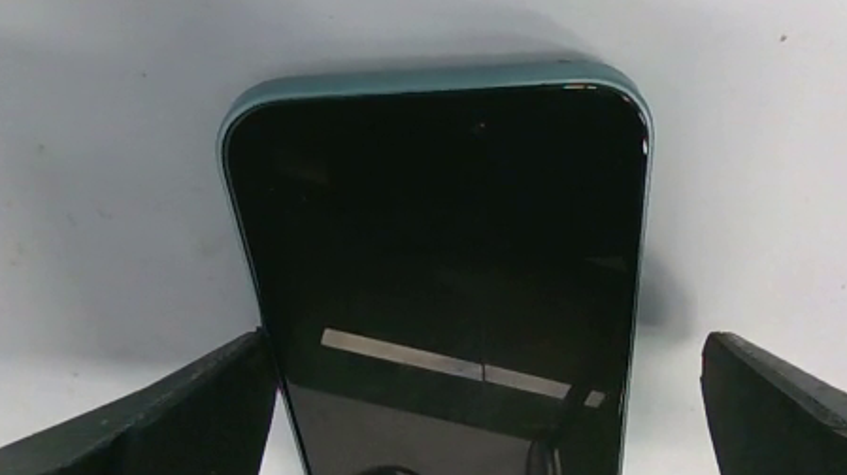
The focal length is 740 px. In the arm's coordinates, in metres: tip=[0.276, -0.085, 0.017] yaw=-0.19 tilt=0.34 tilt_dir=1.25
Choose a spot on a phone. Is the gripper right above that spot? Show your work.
Phone: pixel (440, 338)
Where the gripper would land: (489, 348)
Offset right in the image ≈ -0.009 m
Offset up in the image ≈ 0.005 m
Image right, in the arm's axes = (cos(yaw), sin(yaw)) = (cos(-0.19), sin(-0.19)) = (0.982, -0.189)
Image up, in the arm's axes = (-sin(yaw), cos(yaw)) = (0.189, 0.982)
Move = offset right × image right + offset up × image up = -0.009 × (0.982, -0.189) + 0.005 × (0.189, 0.982) = (-0.008, 0.007) m
Goal = tip + move = (0.276, -0.085) + (-0.008, 0.007) = (0.268, -0.078) m
Distance to move = √((-0.008)² + 0.007²) = 0.011 m
Lined up (within 0.02 m)? 0.011 < 0.02, so yes
